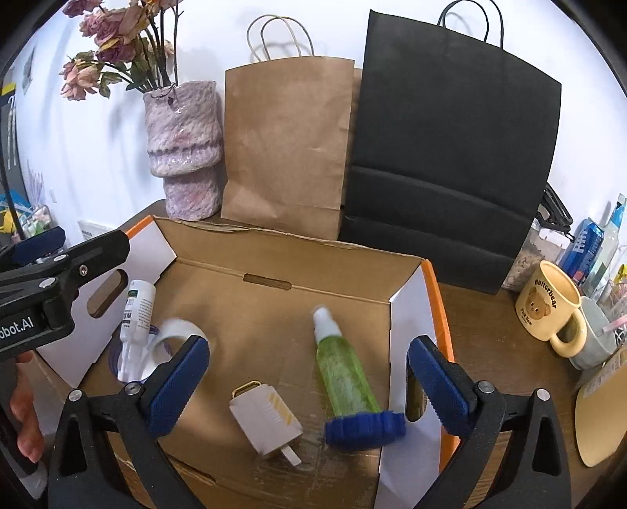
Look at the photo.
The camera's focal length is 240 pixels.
(1) Roughly how far is the spot at [226, 388] from the spot at [324, 466] in the actual scene, in inches? Digits only.
Solution: 3.9
(2) What is the distance between the camera and the spot at [201, 139], in inches? Digits only.
Solution: 11.7
(3) Depth comparison between the spot at [324, 466] and the spot at [226, 388]: which is farther?
Solution: spot at [226, 388]
(4) Say the depth of the spot at [492, 237]. (Unit: inches) Digits only.
Solution: 9.4
(5) the camera and the spot at [493, 334] less than 20 inches apart?
Solution: Yep
(6) Is it the spot at [141, 195] or the spot at [295, 409] that's closer to the camera?
Solution: spot at [295, 409]
(7) Compute the norm of the vector from the spot at [493, 334] to the spot at [201, 139]. (Unit: inches) Digits only.
Solution: 18.8
